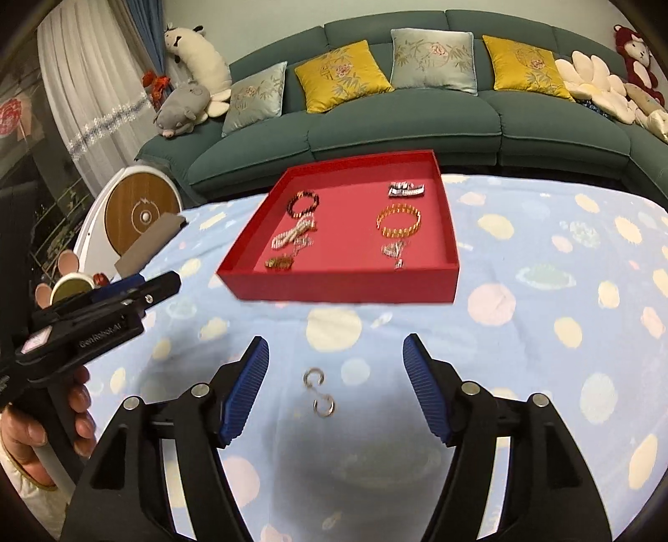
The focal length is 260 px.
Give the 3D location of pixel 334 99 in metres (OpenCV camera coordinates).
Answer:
(0.002, -0.781, 0.989)

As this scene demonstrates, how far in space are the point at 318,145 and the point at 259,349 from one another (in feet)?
2.971

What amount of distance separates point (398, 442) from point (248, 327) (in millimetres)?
186

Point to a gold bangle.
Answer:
(398, 220)

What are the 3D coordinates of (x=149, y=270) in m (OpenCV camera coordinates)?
(-0.372, 0.000, 0.422)

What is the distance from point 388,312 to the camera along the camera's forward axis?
22.4cm

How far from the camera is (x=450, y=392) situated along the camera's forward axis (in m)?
0.073

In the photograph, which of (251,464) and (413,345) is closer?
(413,345)

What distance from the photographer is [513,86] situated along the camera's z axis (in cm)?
69.9

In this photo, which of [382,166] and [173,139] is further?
[173,139]

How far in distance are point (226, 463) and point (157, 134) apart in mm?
1734

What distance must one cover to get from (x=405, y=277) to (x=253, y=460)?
0.196m

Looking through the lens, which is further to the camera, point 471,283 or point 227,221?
point 227,221

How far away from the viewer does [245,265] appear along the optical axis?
304 millimetres

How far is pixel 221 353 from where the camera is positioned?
242 mm

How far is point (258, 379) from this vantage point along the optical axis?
0.098 meters

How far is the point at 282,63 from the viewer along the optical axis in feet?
3.529

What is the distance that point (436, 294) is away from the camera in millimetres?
204

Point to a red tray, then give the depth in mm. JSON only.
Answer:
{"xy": [342, 287], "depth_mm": 225}
